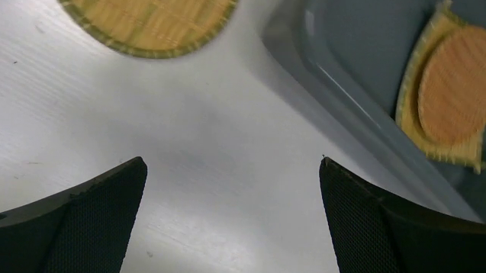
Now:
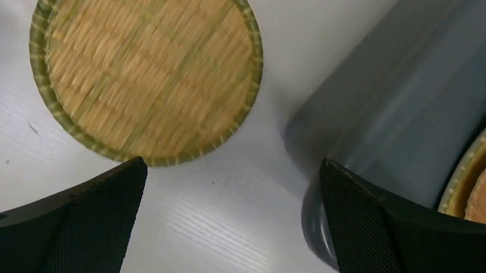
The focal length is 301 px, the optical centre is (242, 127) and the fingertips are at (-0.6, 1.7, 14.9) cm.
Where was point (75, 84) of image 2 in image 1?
out of view
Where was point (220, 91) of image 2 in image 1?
out of view
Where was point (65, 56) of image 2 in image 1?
out of view
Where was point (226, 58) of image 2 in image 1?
out of view
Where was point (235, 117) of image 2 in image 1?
[223, 13]
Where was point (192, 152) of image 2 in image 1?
[189, 45]
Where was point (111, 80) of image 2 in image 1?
out of view
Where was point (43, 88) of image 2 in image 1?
out of view
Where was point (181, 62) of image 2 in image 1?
out of view
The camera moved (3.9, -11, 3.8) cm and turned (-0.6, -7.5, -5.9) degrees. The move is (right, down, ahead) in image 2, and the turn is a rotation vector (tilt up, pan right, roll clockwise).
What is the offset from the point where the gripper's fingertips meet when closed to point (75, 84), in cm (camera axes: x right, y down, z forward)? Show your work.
Match in image 1: out of view, so can't triangulate
Depth ≈ 23.4 cm
Right of the camera = (x - centre x) × depth / focal length = (75 - 242) × 23.4 / 301 = -13.0 cm
Down from the camera = (y - centre y) × depth / focal length = (84 - 127) × 23.4 / 301 = -3.3 cm
Offset = (right, down, depth) - fingertips = (-13.0, -3.3, 23.4) - (-0.6, 1.7, 14.9) = (-12.4, -5.0, 8.5) cm
Would the fingertips close on that exact spot? no
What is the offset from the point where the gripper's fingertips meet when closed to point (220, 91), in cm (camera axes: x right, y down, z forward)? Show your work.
Match in image 1: out of view, so can't triangulate
Depth ≈ 26.2 cm
Right of the camera = (x - centre x) × depth / focal length = (220 - 242) × 26.2 / 301 = -1.9 cm
Down from the camera = (y - centre y) × depth / focal length = (91 - 127) × 26.2 / 301 = -3.1 cm
Offset = (right, down, depth) - fingertips = (-1.9, -3.1, 26.2) - (-0.6, 1.7, 14.9) = (-1.3, -4.8, 11.3) cm
Would the fingertips close on that exact spot? no
